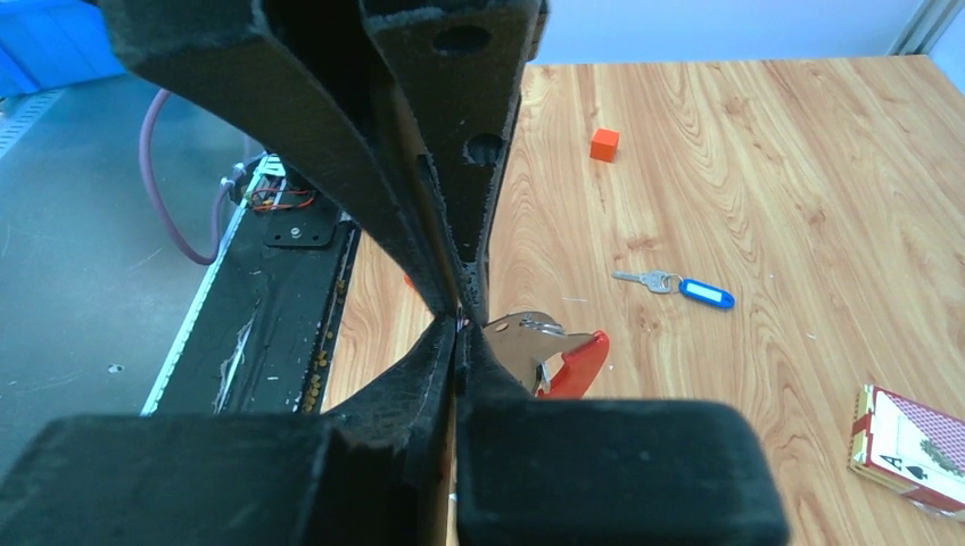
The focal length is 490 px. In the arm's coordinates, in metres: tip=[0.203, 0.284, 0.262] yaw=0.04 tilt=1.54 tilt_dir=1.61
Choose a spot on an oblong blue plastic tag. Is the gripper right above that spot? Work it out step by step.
Oblong blue plastic tag: pixel (698, 290)
Spot straight below the gripper: (458, 329)
Error right in the picture ≈ 0.200 m
Error up in the picture ≈ 0.177 m
Picture right, in the arm's axes = (cos(yaw), sin(yaw)) = (cos(0.04), sin(0.04)) = (0.999, 0.040)
Picture up, in the arm's axes = (-sin(yaw), cos(yaw)) = (-0.040, 0.999)
Move = error right × picture right + error up × picture up = 0.200 × (0.999, 0.040) + 0.177 × (-0.040, 0.999) = (0.193, 0.185) m
Goal = tip + move = (0.203, 0.284) + (0.193, 0.185) = (0.396, 0.469) m
Distance to move = √(0.193² + 0.185²) = 0.267 m
Lined up (within 0.02 m)? 0.267 ≥ 0.02, so no
